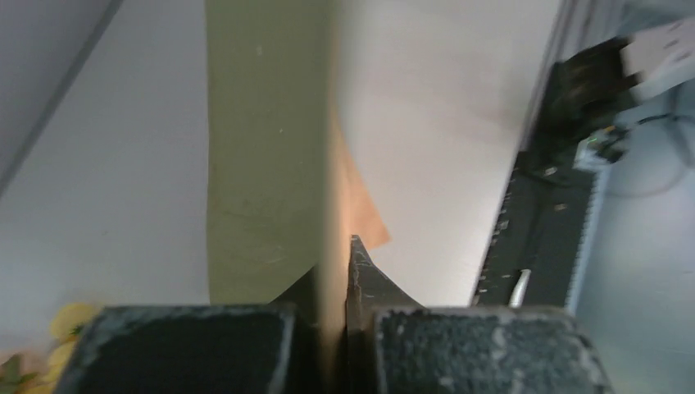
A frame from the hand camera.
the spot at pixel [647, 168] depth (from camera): 51.7 centimeters
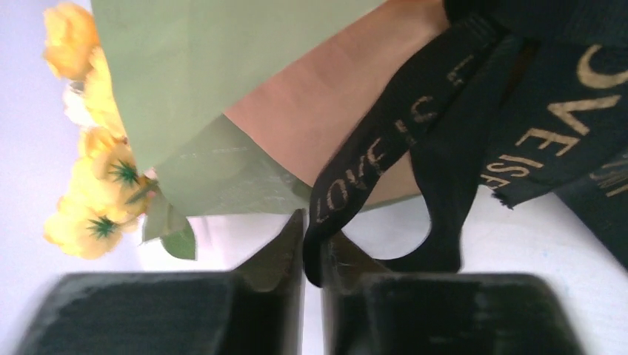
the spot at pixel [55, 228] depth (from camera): 23.4 centimeters
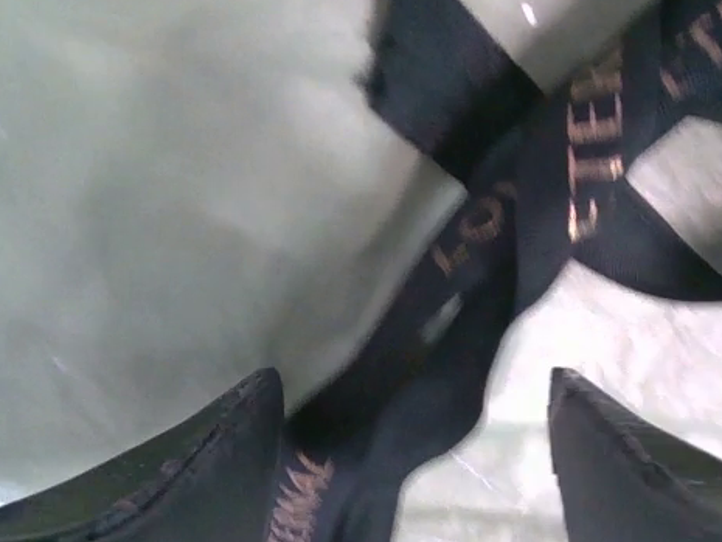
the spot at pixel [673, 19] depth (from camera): 12.6 centimeters
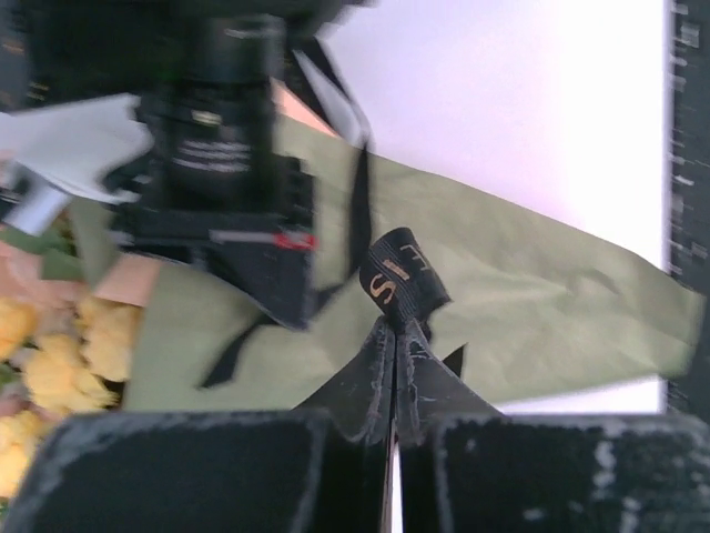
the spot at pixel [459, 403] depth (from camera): 7.9 centimeters
